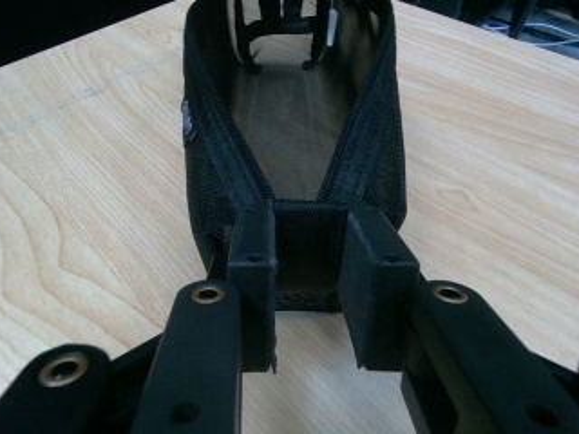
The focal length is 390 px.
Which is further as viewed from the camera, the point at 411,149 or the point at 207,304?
the point at 411,149

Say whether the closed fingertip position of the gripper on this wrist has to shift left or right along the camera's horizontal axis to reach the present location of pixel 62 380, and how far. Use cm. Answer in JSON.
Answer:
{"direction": "left", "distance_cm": 3.5}

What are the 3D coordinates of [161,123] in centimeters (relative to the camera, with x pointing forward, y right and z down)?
(24.2, -8.0, -5.9)

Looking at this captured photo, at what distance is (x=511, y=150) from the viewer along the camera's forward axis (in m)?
0.23

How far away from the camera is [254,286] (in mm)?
75

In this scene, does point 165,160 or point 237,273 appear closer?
point 237,273

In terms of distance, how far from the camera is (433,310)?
0.07 meters

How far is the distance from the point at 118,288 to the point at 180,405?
134 millimetres

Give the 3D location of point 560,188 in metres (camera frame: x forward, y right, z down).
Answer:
(0.217, 0.144, -0.015)

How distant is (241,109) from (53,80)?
0.475 feet

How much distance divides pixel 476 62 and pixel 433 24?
65mm

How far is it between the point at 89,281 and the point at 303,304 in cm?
9.5

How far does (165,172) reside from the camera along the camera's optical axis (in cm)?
21.4

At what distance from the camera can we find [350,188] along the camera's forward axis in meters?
0.11

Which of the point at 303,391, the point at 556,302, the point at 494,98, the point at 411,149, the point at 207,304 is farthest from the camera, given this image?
the point at 494,98

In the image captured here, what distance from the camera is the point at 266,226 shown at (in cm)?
8.7

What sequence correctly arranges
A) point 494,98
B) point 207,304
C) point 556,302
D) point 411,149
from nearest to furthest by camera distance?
point 207,304
point 556,302
point 411,149
point 494,98

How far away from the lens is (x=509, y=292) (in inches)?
6.87

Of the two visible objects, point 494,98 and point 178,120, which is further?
point 494,98

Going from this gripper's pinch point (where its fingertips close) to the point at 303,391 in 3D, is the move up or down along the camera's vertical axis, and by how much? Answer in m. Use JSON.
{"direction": "down", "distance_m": 0.057}

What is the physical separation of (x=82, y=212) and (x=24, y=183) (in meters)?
0.04

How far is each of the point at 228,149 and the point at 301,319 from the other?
8.1 centimetres

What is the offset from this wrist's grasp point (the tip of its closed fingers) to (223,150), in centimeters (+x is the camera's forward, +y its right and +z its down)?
(0.4, -2.2, -2.6)

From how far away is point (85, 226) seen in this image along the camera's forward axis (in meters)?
0.19

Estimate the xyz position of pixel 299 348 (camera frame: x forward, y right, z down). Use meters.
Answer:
(0.154, 0.004, 0.051)

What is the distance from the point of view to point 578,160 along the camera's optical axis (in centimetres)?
23.2

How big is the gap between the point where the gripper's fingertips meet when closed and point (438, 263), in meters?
0.10
